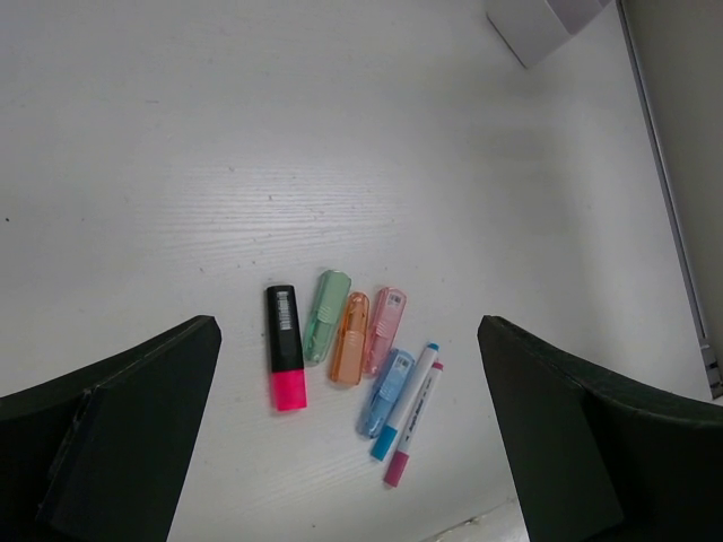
Taking depth into account, what's the distance between pixel (203, 153) and pixel (120, 29)? Answer in centimeters.
11.9 cm.

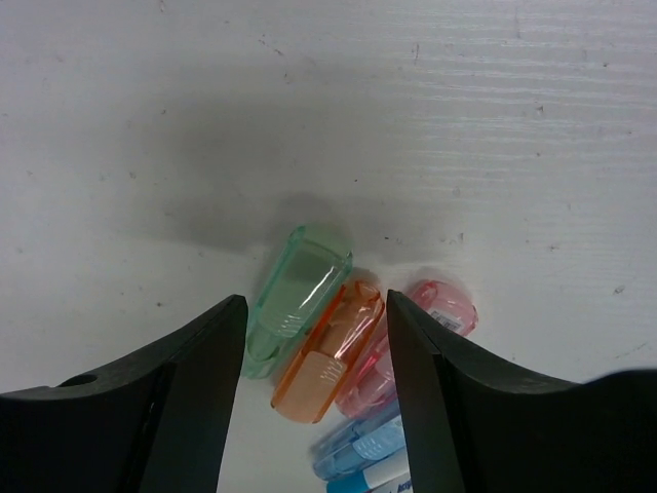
Taking depth into account, what's the distance between pixel (313, 28) and pixel (547, 60)? Answer in centimeters.
7.3 cm.

